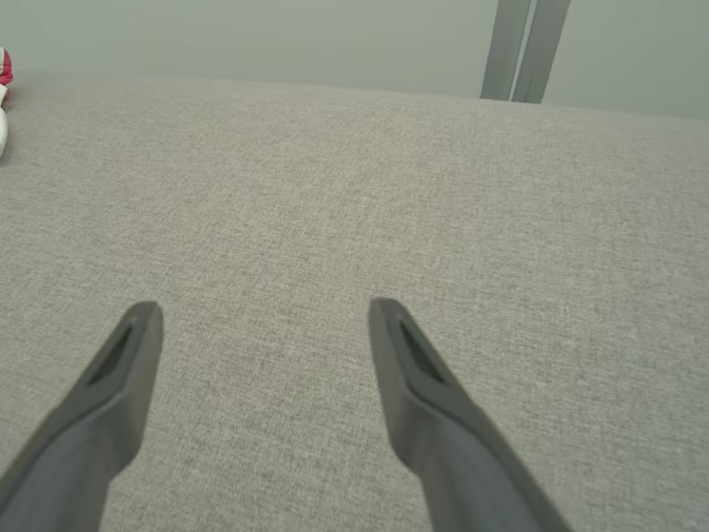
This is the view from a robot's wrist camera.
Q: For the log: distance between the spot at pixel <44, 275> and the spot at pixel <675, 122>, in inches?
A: 16.5 in
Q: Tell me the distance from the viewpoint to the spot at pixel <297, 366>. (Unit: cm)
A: 20.6 cm
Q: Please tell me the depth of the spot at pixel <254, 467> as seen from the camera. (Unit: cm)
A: 17.6 cm
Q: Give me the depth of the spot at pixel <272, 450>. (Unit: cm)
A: 18.1 cm
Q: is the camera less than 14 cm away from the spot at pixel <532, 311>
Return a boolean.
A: False
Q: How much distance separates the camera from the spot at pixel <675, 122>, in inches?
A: 15.8 in
